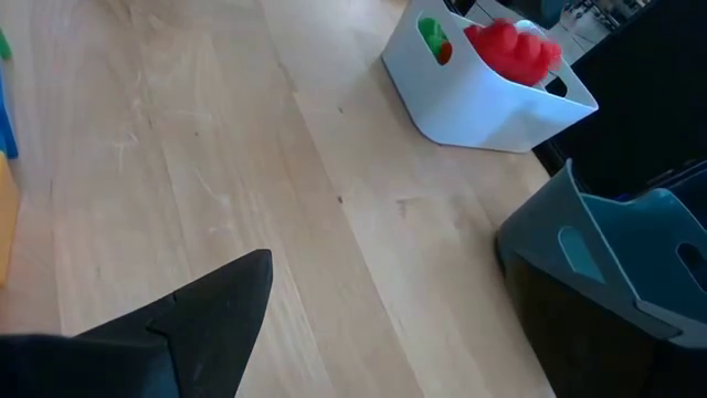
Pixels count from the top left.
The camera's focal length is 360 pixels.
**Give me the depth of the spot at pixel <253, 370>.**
15.0 centimetres.

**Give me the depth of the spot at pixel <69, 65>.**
17.8 centimetres.

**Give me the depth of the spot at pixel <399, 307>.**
20.6 centimetres.

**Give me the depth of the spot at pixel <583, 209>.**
21.5 centimetres.

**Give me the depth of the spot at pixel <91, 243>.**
14.3 centimetres.

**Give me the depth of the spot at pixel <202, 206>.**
17.6 centimetres.

